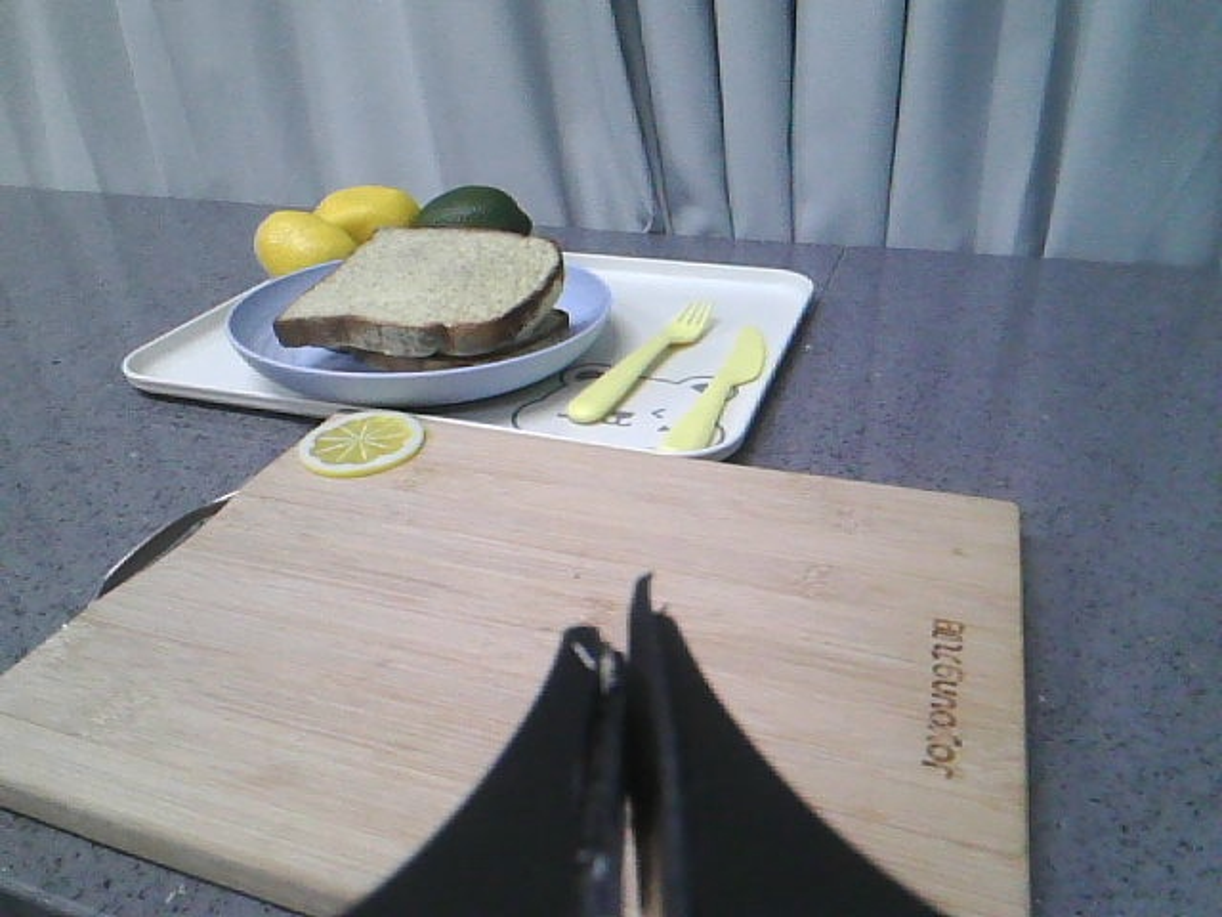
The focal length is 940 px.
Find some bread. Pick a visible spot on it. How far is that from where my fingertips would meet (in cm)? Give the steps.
Where the fingertips would meet: at (629, 694), depth ≈ 11.7 cm
Bread: at (417, 291), depth ≈ 50.6 cm
Forward = object depth − fingertip depth = 50.6 − 11.7 = 38.9 cm
Right of the fingertips ≈ -10.4 cm
Down from the fingertips ≈ -11.0 cm
Total distance = √(forward² + right² + down²) = √(38.9² + (-10.4)² + (-11.0)²) = 41.7 cm
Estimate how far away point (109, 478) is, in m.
0.47
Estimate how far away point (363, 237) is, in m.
0.68
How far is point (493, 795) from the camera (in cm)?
7.7
